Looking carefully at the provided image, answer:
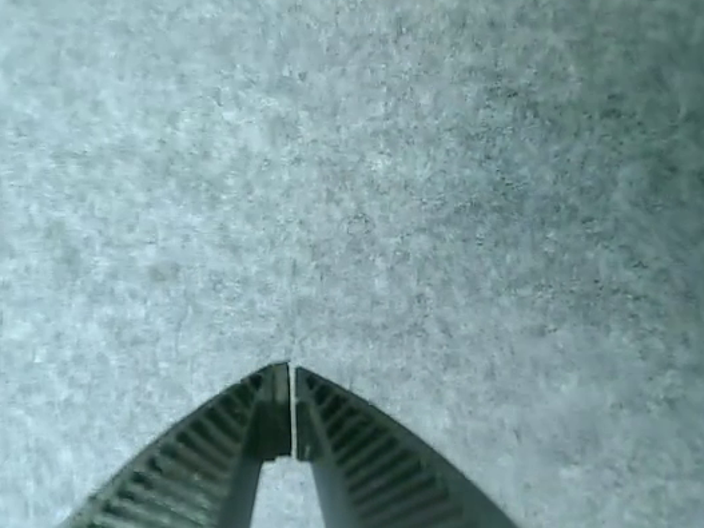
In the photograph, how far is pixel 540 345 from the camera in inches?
8.73

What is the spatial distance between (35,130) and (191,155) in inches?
2.91

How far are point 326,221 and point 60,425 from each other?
0.511 ft

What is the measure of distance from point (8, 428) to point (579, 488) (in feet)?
0.81

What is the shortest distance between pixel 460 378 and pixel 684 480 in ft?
0.27

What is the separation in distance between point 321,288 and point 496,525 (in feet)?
0.52

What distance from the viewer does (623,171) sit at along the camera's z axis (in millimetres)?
210

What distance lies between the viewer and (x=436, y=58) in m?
0.22

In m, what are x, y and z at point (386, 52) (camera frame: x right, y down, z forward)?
(0.013, -0.077, 0.223)

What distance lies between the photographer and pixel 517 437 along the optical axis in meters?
0.23

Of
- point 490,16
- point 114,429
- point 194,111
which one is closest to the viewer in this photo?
point 490,16

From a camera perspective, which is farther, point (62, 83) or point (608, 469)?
point (62, 83)

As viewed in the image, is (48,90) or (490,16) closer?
(490,16)

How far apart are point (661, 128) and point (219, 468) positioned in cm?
18.3

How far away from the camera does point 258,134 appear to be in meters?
0.23

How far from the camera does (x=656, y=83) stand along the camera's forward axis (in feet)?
0.68

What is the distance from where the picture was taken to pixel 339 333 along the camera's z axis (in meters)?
0.24

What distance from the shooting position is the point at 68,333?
0.860 feet

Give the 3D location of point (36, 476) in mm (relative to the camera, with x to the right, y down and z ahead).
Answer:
(-147, 99, 273)

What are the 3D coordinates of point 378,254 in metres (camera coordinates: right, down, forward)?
(0.010, -0.004, 0.231)

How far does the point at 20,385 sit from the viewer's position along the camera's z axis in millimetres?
270

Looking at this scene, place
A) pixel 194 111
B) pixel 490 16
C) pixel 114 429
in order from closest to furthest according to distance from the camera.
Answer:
pixel 490 16
pixel 194 111
pixel 114 429

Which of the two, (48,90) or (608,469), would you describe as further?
(48,90)
